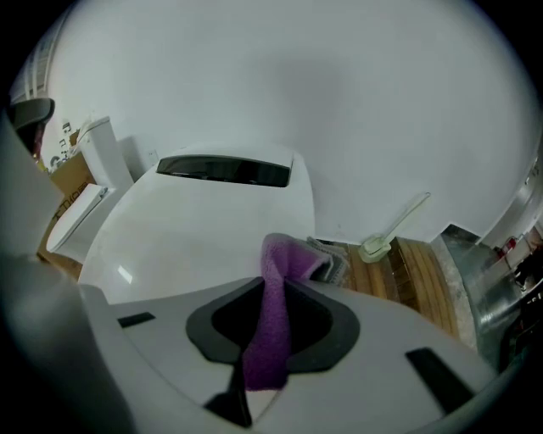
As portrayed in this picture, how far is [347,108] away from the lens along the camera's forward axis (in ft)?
0.836

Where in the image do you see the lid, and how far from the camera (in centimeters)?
(196, 230), 15.1 centimeters

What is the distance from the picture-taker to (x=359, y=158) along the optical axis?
1.106ft

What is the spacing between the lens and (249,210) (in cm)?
16.8

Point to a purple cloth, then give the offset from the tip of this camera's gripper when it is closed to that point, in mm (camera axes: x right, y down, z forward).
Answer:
(276, 314), offset (10, 24, -22)

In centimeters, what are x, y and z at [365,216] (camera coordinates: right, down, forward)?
(39.1, 0.7, 47.4)

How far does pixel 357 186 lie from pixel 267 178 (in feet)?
1.207

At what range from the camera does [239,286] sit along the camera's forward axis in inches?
3.31

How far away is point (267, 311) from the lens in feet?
0.283

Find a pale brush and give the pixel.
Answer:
(390, 233)

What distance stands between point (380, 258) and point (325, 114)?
0.630 metres

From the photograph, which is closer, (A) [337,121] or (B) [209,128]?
(A) [337,121]

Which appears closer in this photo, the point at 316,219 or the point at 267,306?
the point at 267,306

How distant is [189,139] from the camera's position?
0.392 m

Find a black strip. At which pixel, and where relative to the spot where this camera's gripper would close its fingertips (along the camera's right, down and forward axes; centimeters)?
(225, 170), offset (-7.2, -12.7, 9.5)

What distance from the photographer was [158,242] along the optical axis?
0.138 metres

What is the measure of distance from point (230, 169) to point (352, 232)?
0.584 metres

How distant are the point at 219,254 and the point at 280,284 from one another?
7.8 centimetres

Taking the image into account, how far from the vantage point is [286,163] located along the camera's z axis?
0.214 m

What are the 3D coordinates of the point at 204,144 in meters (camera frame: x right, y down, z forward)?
(-0.171, -0.176, 0.274)

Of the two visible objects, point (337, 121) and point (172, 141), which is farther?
point (172, 141)
